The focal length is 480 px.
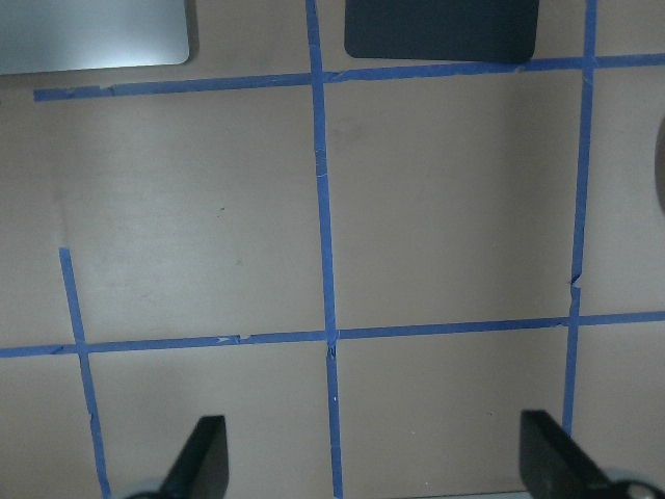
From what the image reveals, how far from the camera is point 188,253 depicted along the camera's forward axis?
1.491 ft

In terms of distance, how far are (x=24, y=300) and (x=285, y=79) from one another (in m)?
0.325

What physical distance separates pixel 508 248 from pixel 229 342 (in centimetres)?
28.3

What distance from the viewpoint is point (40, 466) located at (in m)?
0.501

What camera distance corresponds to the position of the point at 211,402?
48.6 centimetres

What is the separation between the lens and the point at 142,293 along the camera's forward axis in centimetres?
46.2

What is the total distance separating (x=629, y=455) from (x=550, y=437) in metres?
0.484

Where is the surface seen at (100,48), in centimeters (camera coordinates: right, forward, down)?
(-19.9, 41.0, -17.1)

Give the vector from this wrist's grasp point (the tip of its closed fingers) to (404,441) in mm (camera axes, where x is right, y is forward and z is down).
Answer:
(60, 338, 140)

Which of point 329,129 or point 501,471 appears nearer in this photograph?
point 329,129

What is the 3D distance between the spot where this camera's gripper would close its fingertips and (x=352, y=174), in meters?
0.307

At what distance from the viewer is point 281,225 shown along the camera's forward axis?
449mm

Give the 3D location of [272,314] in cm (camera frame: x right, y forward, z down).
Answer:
(-6.0, 46.8, 6.3)

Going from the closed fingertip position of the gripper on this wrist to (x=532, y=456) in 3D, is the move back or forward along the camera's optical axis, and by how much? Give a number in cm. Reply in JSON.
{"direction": "back", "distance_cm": 2.4}

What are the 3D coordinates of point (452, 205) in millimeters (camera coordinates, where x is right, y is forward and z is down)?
(109, 447, -41)

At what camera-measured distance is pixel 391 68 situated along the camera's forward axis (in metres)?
0.421

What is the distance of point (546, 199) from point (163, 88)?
35.8 cm

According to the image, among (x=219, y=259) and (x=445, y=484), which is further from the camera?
(x=445, y=484)

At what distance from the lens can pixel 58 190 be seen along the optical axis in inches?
17.37

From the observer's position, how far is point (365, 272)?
460 mm

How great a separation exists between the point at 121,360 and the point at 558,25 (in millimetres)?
508

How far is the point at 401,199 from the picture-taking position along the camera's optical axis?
445 millimetres

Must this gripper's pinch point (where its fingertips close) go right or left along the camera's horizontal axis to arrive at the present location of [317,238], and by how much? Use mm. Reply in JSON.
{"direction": "left", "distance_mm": 28}

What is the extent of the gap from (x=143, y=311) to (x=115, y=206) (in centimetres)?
10.3

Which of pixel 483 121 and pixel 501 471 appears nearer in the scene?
pixel 483 121
